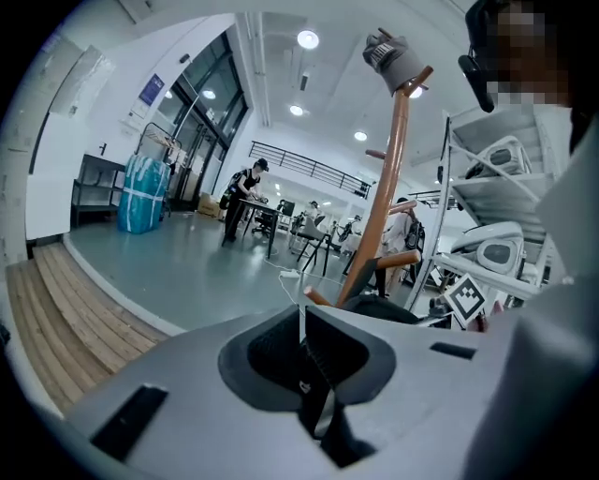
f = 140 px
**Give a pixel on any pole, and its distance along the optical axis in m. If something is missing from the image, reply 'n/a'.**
<387, 178>, 0.22 meters

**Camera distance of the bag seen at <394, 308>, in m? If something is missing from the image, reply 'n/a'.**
Approximately 0.18 meters.

